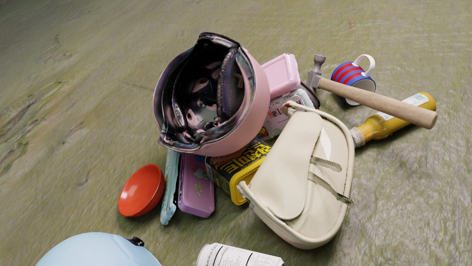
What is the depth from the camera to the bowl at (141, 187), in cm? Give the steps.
Edge pixels: (159, 167), (121, 214)
Real span parallel to the image plane ≈ 12.8 cm
Span in pixels = sqrt((159 - 121)^2 + (214 - 167)^2) = 60 px
Focal length ≈ 340 px
Distance from the camera = focal length * real span / span in pixels = 340 * 12.8 / 60 = 72.5 cm
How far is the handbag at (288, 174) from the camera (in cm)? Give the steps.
Edge pixels: (338, 119), (274, 232)
Real span parallel to the image plane ≈ 21.8 cm
Span in pixels = sqrt((338 - 274)^2 + (232 - 119)^2) = 130 px
Distance from the camera = focal length * real span / span in pixels = 340 * 21.8 / 130 = 57.0 cm
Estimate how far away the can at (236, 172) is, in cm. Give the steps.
Edge pixels: (261, 140), (232, 201)
Real span parallel to the image plane ≈ 13.7 cm
Span in pixels = sqrt((261 - 232)^2 + (201 - 140)^2) = 68 px
Distance from the camera = focal length * real span / span in pixels = 340 * 13.7 / 68 = 68.5 cm
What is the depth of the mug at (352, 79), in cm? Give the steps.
Edge pixels: (332, 80), (370, 55)
Real span parallel to the image plane ≈ 10.5 cm
Span in pixels = sqrt((370 - 332)^2 + (80 - 55)^2) = 45 px
Distance from the camera = focal length * real span / span in pixels = 340 * 10.5 / 45 = 79.3 cm
